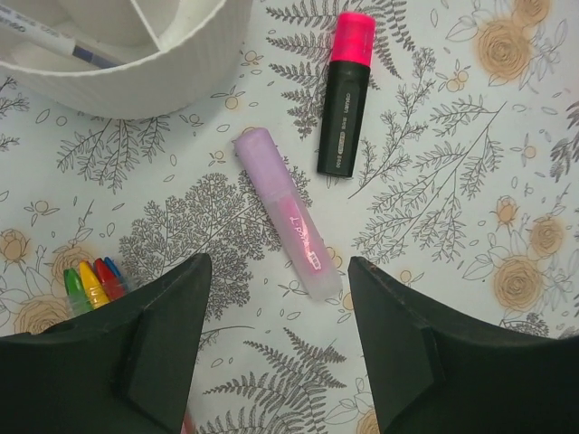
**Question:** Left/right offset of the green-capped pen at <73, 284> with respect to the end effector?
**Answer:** Left: 11.3 cm.

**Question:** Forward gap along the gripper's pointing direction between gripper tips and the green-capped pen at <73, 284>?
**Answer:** 1.4 cm.

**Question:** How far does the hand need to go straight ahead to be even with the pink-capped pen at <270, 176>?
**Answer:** 8.0 cm.

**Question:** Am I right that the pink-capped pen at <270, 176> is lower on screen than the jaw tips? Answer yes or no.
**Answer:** No.

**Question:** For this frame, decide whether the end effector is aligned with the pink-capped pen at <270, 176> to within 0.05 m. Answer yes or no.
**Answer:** Yes.

